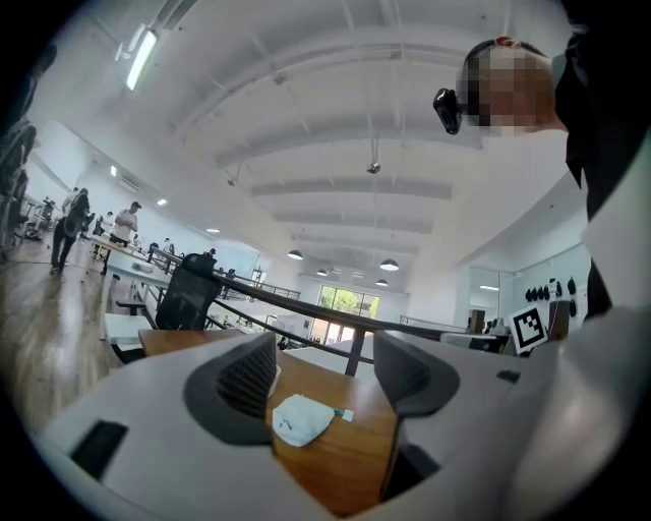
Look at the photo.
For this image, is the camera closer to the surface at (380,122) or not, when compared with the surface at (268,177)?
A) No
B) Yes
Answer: B
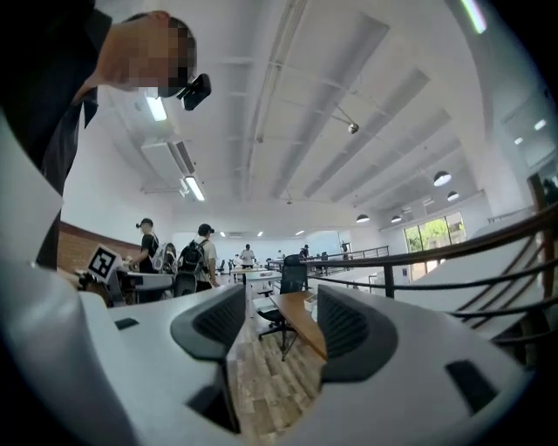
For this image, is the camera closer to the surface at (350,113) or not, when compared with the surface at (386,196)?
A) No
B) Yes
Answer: B
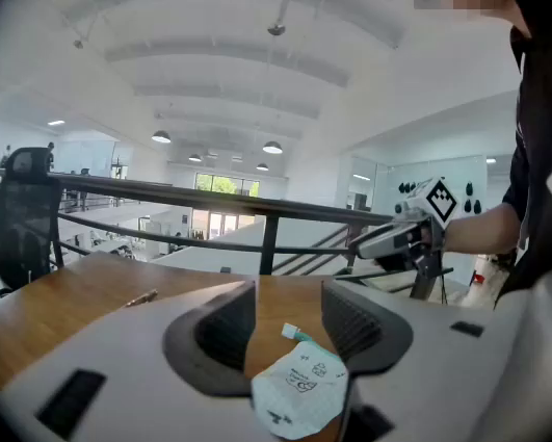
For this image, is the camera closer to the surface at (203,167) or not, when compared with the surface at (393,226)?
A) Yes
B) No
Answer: B
